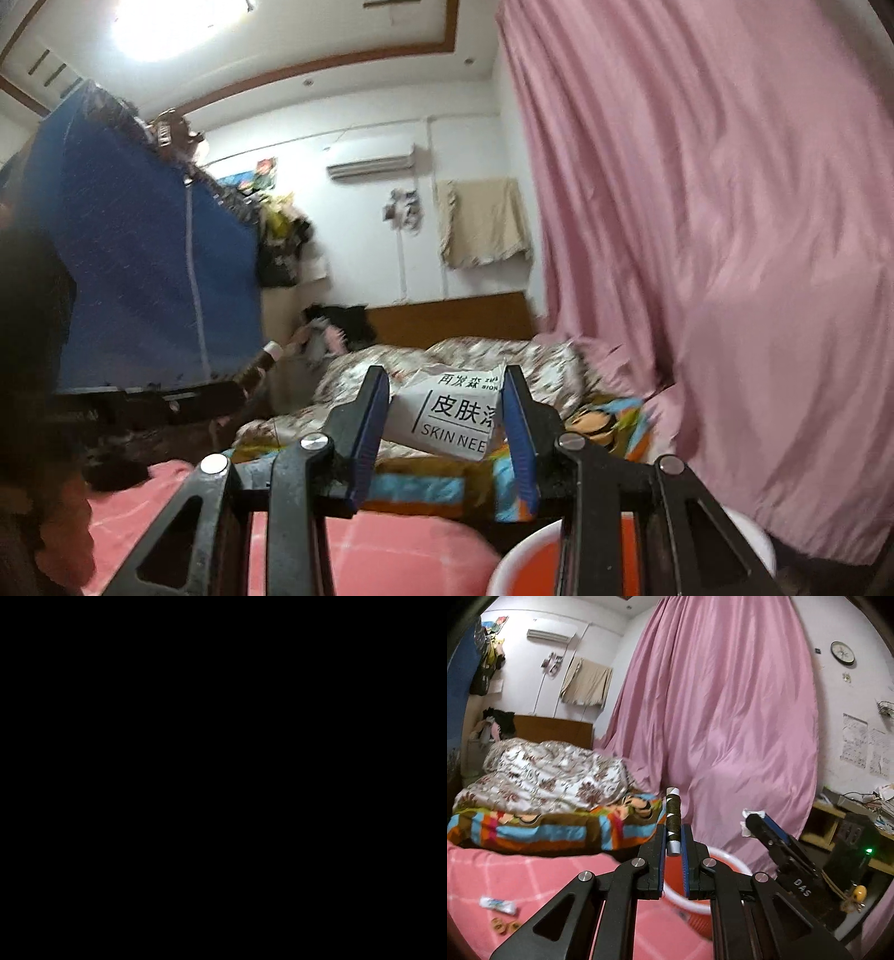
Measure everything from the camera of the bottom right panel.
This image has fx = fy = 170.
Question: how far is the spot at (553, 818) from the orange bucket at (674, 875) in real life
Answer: 49.2 centimetres

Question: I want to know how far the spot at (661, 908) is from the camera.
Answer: 26.1 centimetres

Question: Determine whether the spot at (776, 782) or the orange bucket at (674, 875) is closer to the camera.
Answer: the orange bucket at (674, 875)

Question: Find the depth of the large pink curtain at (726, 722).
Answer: 85.1 centimetres

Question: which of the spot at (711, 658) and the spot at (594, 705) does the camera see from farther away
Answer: the spot at (594, 705)

